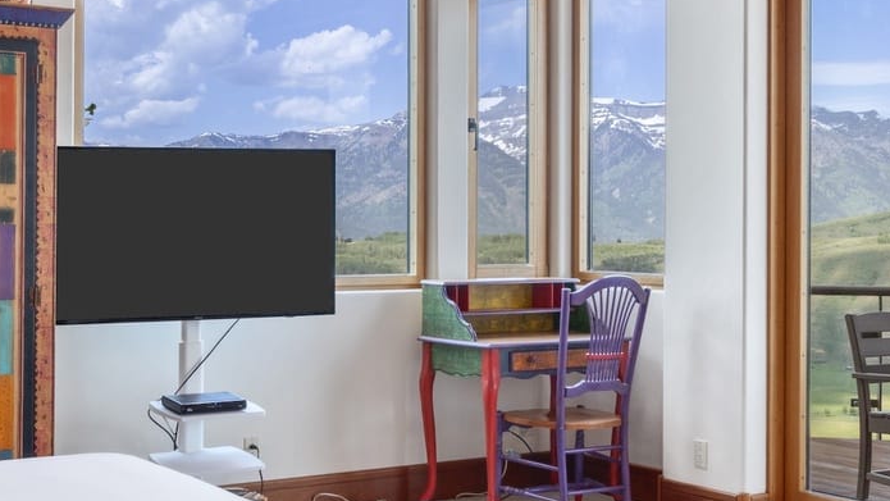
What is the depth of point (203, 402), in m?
4.434
